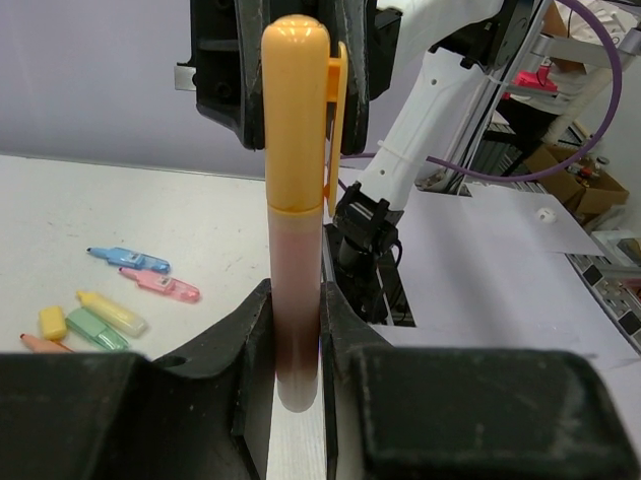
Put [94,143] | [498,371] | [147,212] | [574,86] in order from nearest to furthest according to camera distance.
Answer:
[498,371], [147,212], [94,143], [574,86]

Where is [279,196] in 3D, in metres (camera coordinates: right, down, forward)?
(-0.010, -0.010, 0.094)

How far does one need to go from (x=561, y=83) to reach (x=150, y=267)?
1497 mm

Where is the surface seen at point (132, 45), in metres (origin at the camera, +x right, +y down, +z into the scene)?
(-0.304, -0.315, 0.637)

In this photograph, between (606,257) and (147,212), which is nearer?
(147,212)

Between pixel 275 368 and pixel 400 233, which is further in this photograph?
pixel 400 233

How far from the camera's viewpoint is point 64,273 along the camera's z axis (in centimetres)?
52.1

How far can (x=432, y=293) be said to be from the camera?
0.64m

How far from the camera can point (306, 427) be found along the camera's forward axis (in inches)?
17.23

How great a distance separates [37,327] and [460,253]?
655 millimetres

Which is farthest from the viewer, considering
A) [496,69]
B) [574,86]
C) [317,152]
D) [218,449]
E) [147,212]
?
[574,86]

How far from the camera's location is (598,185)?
2295mm

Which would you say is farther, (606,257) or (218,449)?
(606,257)

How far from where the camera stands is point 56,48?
0.62m

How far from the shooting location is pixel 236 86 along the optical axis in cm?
15.6

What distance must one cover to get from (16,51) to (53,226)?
29.6cm

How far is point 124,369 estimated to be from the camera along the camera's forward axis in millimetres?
35

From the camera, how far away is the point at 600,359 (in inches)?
24.07

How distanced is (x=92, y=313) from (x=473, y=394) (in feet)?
1.78

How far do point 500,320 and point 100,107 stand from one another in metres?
0.77

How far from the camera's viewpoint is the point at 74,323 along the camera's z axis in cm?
45.9

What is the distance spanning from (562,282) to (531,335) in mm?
173

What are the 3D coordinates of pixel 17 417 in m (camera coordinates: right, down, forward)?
(-0.024, 0.014, 0.031)
